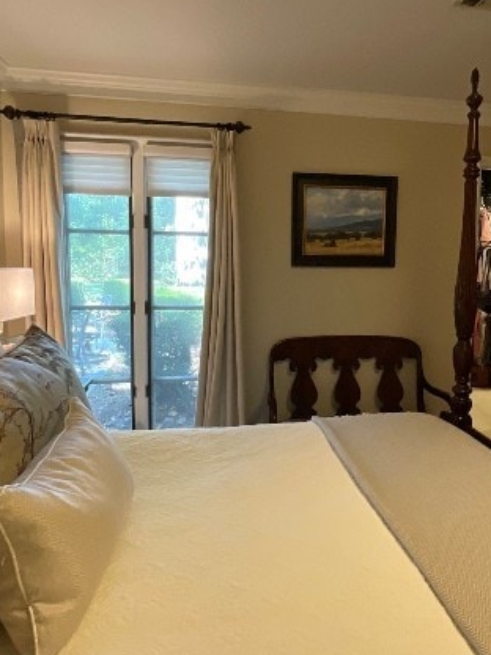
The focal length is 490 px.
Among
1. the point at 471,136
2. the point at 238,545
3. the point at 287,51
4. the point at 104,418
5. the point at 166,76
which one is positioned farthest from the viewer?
the point at 104,418

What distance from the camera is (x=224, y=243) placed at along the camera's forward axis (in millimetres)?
2915

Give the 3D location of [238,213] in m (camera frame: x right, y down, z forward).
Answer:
(-0.02, -0.70, 2.97)

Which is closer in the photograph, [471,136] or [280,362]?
[471,136]

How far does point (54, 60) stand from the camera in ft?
8.54

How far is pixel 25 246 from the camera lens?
2.89 m

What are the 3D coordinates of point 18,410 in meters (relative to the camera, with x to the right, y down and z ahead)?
(-0.50, 0.18, 1.19)

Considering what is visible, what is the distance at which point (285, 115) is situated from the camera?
294 cm

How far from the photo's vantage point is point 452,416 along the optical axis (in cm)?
212

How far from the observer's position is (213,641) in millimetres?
944

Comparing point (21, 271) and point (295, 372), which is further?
point (295, 372)

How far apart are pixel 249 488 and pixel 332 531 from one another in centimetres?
31

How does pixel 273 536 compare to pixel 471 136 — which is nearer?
pixel 273 536

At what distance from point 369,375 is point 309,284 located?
2.36ft

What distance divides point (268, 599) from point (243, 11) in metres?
2.01

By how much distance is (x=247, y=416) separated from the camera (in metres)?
3.19

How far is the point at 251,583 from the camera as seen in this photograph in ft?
3.57

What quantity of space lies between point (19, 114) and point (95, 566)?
2559mm

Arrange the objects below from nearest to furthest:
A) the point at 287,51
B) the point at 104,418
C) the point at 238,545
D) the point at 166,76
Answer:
the point at 238,545 < the point at 287,51 < the point at 166,76 < the point at 104,418

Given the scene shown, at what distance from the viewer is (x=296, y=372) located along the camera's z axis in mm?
3130

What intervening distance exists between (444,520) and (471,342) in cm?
105

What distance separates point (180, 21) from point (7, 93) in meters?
1.33

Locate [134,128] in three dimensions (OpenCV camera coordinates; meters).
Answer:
(-0.63, -1.18, 2.91)
